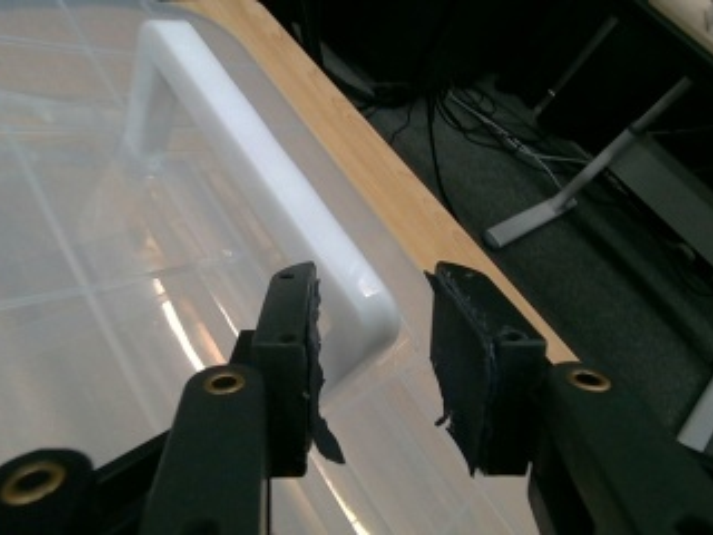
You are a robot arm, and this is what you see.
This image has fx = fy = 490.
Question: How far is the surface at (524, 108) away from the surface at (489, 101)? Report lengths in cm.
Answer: 18.2

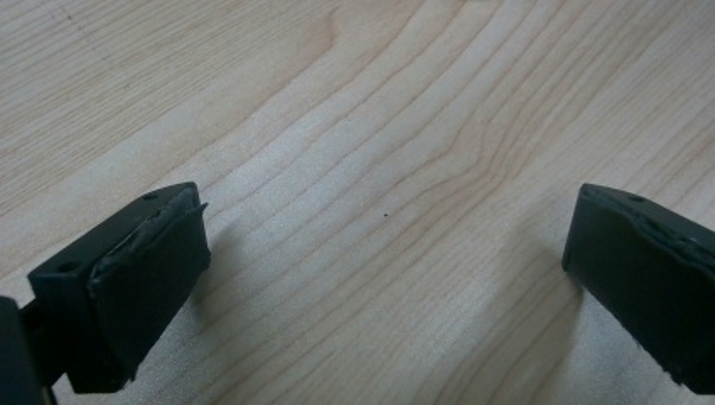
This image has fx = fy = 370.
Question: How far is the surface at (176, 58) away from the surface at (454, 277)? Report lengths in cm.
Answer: 11.1

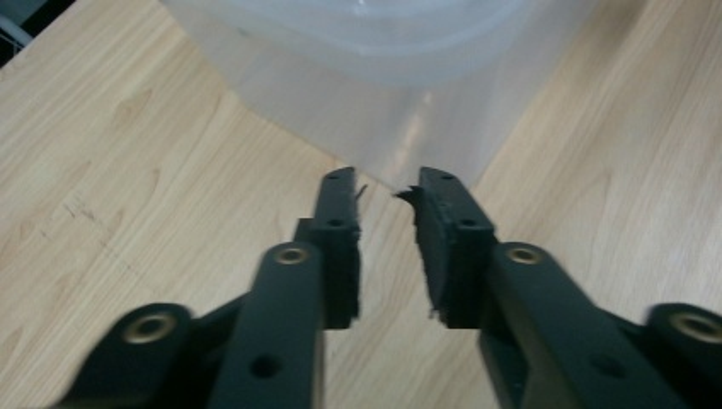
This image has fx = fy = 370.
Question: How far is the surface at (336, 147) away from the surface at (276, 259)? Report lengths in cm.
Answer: 13.0

